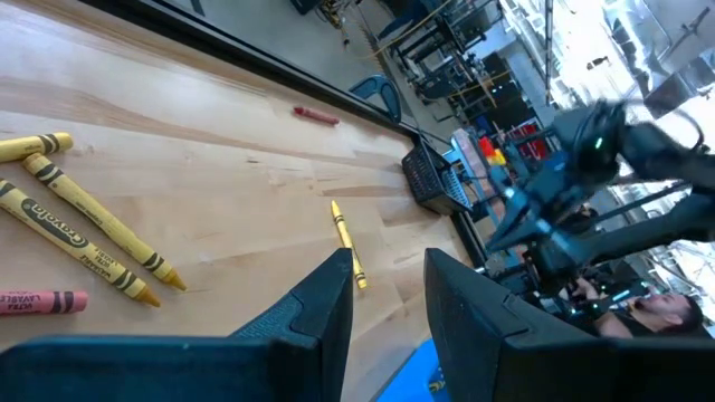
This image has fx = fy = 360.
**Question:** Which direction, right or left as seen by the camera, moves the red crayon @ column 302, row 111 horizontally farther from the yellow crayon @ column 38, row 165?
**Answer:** Right.

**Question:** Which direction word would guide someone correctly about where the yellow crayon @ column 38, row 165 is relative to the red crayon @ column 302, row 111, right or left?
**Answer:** Left.

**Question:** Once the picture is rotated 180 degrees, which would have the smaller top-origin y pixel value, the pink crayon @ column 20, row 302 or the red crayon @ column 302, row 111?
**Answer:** The pink crayon.

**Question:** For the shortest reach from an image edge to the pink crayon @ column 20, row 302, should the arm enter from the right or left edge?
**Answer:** Left.

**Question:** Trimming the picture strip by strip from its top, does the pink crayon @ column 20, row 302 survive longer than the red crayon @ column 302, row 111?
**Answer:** Yes.

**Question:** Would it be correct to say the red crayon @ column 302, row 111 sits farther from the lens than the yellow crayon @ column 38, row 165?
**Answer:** Yes.

